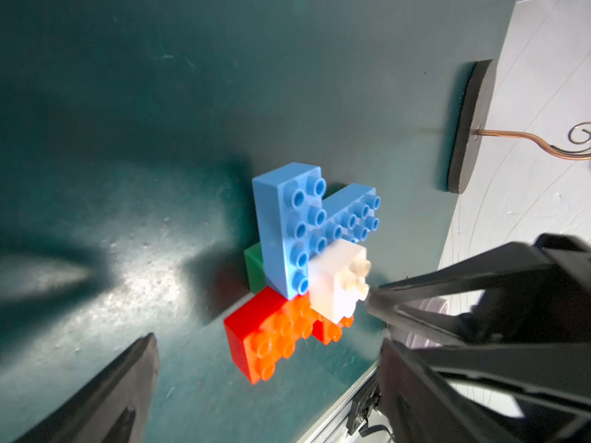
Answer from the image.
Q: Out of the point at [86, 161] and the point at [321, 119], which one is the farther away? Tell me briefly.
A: That would be the point at [321, 119].
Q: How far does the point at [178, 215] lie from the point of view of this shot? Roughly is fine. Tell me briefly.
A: 11 centimeters, roughly.
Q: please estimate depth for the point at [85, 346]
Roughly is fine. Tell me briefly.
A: About 10 centimeters.
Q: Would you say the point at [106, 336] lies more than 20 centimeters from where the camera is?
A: no
